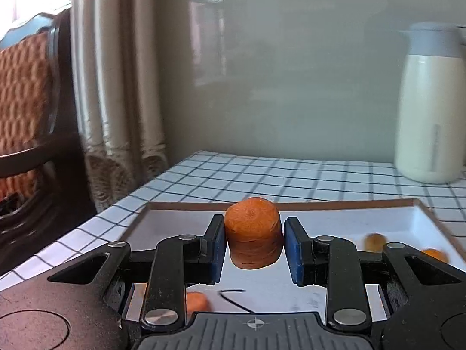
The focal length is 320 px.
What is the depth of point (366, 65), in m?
0.590
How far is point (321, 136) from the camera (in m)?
0.655
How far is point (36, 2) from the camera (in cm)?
98.4
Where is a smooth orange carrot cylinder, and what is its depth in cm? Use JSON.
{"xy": [254, 233], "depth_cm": 13.5}
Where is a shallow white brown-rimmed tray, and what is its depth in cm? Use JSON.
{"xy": [426, 218], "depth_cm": 31.7}
